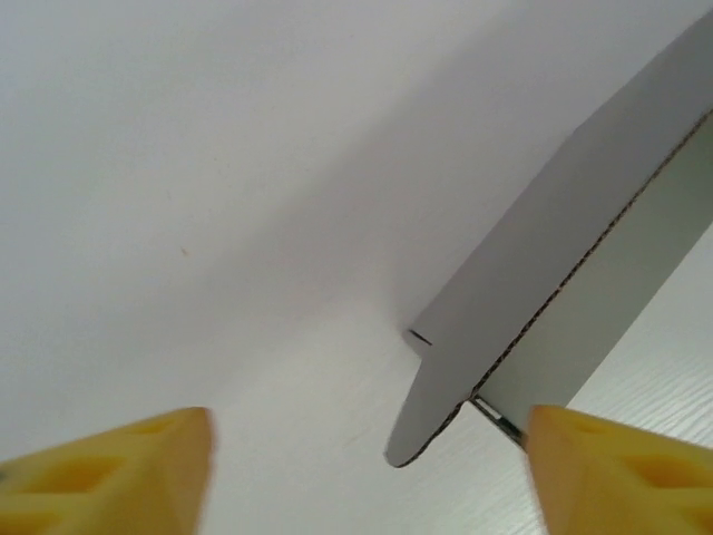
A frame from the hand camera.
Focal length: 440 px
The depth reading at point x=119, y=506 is 2.4 in.
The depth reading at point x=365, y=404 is 9.3 in.
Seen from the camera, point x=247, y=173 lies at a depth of 10.3 in.
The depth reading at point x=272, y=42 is 10.8 in.
